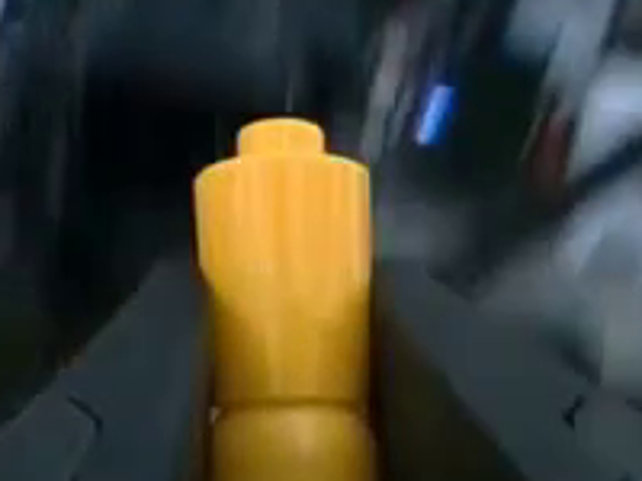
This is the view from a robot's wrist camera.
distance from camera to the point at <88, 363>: 8 centimeters
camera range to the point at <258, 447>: 9 centimeters
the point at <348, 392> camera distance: 10 centimeters
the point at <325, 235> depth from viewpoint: 10 centimeters
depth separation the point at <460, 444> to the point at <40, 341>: 15 centimeters
